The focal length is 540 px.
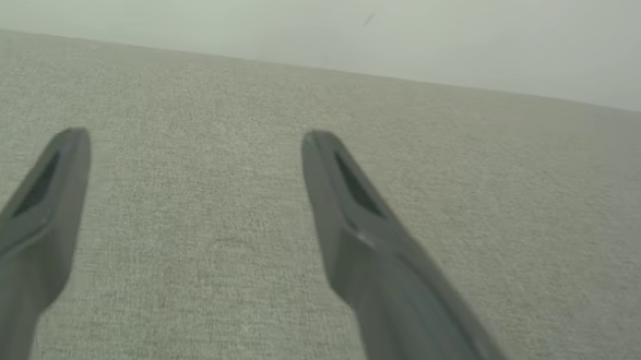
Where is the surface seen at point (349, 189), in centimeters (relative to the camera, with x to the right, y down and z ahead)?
(0.5, 0.1, 9.5)

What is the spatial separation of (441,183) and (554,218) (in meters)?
0.067

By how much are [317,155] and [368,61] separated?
62.6 cm

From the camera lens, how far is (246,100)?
15.06 inches

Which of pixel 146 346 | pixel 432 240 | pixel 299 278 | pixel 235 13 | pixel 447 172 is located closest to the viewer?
pixel 146 346

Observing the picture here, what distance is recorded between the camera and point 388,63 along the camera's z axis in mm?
716

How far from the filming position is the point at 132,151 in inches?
11.61

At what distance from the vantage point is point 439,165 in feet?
1.235

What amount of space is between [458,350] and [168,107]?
12.01 inches

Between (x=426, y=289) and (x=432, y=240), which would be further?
(x=432, y=240)

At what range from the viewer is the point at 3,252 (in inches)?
2.74

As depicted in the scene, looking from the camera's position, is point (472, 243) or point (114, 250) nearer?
point (114, 250)

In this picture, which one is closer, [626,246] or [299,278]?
[299,278]

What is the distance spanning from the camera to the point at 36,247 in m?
0.074

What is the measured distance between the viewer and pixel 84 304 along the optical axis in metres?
0.211

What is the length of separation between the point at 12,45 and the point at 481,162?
36.2cm

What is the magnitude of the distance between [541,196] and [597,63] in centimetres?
49.7

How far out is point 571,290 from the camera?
1.031ft

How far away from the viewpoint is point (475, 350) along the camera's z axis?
0.071 metres

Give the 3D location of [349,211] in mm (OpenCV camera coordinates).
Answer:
(4, 5, 89)

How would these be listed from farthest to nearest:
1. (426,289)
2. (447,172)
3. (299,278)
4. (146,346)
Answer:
(447,172), (299,278), (146,346), (426,289)

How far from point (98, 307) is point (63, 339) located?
0.020 meters

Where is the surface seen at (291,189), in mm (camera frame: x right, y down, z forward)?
(-17, 5, 308)
